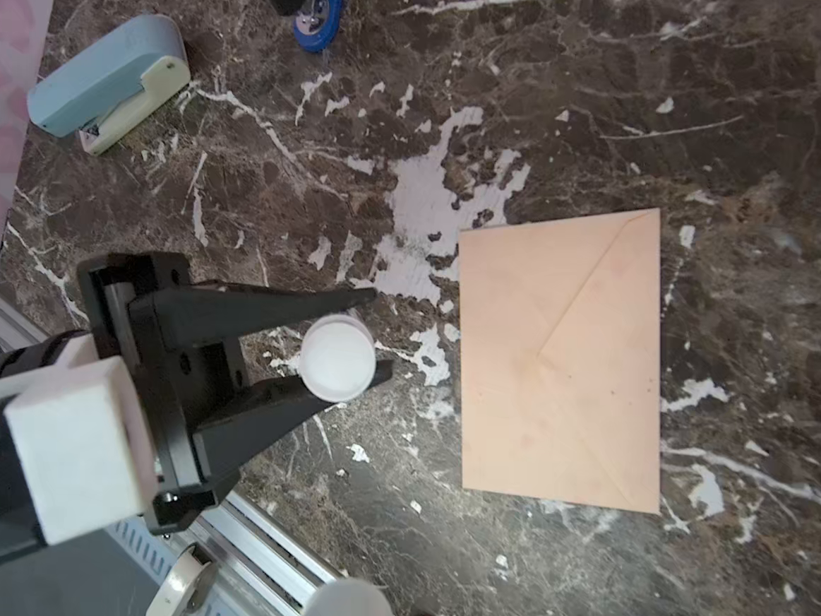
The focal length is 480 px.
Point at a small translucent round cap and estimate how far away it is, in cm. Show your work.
Position in the image: (339, 344)
Endpoints: (336, 314), (336, 402)
Size in pixels = 402 - 314 = 88 px
True size ≈ 2.6 cm
Depth = focal length × true size / size in pixels = 480 × 2.6 / 88 = 14.2 cm
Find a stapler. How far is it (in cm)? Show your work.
Position in the image: (118, 82)
Endpoints: (50, 133), (180, 35)
Size in pixels = √((180 - 50)² + (133 - 35)²) = 163 px
True size ≈ 14.8 cm
Depth = focal length × true size / size in pixels = 480 × 14.8 / 163 = 43.6 cm
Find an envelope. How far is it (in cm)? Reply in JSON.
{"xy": [560, 285], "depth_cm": 28.7}
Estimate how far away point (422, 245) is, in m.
0.33
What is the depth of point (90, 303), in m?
0.17
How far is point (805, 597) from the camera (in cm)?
24.3
